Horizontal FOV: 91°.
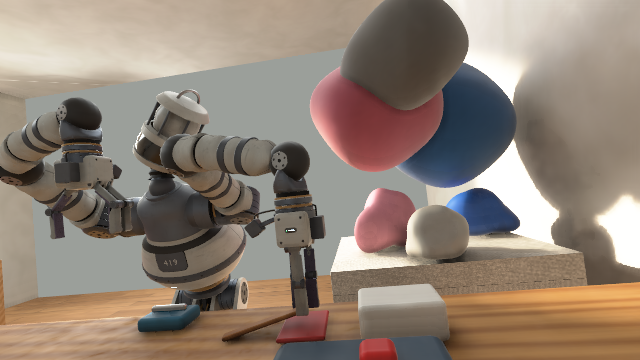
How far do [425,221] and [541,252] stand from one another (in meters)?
0.334

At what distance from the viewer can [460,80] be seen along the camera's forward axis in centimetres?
125.4

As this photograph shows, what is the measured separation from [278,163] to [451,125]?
37.62 inches

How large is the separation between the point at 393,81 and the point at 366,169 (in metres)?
0.391

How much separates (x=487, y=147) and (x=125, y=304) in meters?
3.694

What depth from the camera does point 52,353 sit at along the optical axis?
524 mm

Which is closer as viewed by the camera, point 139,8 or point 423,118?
point 423,118

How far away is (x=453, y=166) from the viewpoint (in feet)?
4.265

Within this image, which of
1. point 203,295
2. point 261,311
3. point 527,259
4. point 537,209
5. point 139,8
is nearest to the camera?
point 261,311

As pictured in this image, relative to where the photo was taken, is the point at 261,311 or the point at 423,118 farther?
the point at 423,118

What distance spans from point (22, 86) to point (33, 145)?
4.493 metres

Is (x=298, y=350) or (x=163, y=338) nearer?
(x=298, y=350)

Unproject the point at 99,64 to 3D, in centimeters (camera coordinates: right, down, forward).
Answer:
(-241.1, -126.3, 344.9)

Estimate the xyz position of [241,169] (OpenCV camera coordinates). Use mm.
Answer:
(-134, -18, 537)

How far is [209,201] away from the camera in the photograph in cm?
88.1

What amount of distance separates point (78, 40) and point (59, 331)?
10.864 feet

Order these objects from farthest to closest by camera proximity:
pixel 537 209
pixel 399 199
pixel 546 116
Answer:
pixel 537 209, pixel 546 116, pixel 399 199

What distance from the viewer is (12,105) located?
13.146 ft

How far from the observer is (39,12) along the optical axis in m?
2.497

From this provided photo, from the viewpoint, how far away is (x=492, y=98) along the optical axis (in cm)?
125.3

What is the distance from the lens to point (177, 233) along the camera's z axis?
2.955 feet

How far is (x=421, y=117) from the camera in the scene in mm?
1088

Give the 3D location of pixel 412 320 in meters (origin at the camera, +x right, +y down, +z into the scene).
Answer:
(0.125, 0.190, 0.427)
